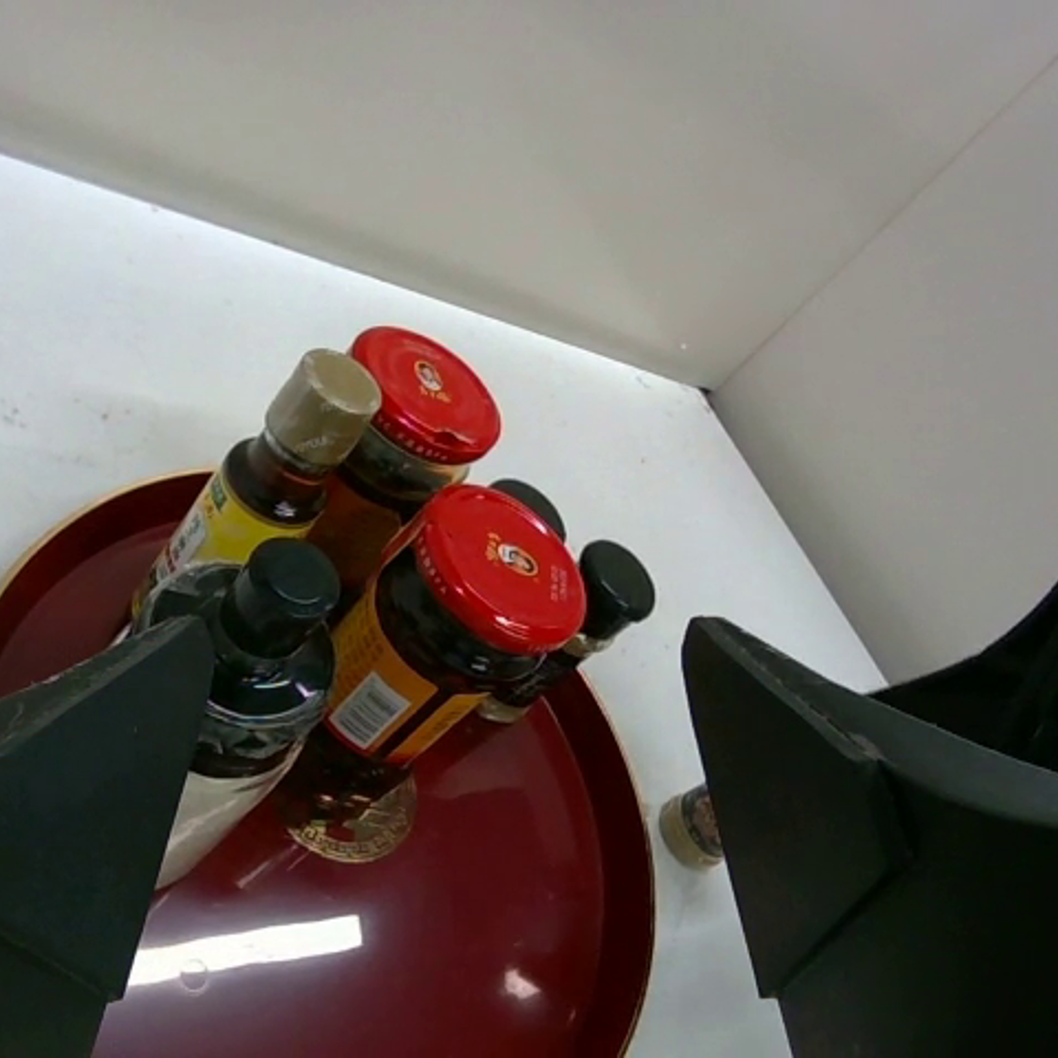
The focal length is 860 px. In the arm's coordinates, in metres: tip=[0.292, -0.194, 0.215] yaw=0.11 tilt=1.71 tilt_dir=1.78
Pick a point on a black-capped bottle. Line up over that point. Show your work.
Black-capped bottle: pixel (263, 607)
Where the gripper would land: (89, 1006)
Gap right in the picture ≈ -0.016 m, ignoring height (the point only appears right of the landing spot because of the viewpoint)
Gap up in the picture ≈ 0.046 m
Picture right, in the arm's axes = (cos(yaw), sin(yaw)) = (cos(0.11), sin(0.11)) = (0.994, 0.110)
Picture up, in the arm's axes = (-sin(yaw), cos(yaw)) = (-0.110, 0.994)
Move = gap right * picture right + gap up * picture up = -0.016 * (0.994, 0.110) + 0.046 * (-0.110, 0.994) = (-0.021, 0.044) m
Target = tip + move = (0.292, -0.194) + (-0.021, 0.044) = (0.271, -0.150) m
Length of the move = sqrt((-0.021)^2 + 0.044^2) = 0.049 m
Lined up before the move (within 0.02 m)? 0.049 >= 0.02, so no
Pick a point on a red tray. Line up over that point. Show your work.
Red tray: pixel (494, 937)
Where the gripper would land: (89, 1006)
Gap right in the picture ≈ 0.149 m
Gap up in the picture ≈ 0.058 m
Picture right, in the arm's axes = (cos(yaw), sin(yaw)) = (cos(0.11), sin(0.11)) = (0.994, 0.110)
Picture up, in the arm's axes = (-sin(yaw), cos(yaw)) = (-0.110, 0.994)
Move = gap right * picture right + gap up * picture up = 0.149 * (0.994, 0.110) + 0.058 * (-0.110, 0.994) = (0.142, 0.074) m
Target = tip + move = (0.292, -0.194) + (0.142, 0.074) = (0.434, -0.120) m
Length of the move = sqrt(0.142^2 + 0.074^2) = 0.160 m
Lined up before the move (within 0.02 m)? 0.160 >= 0.02, so no
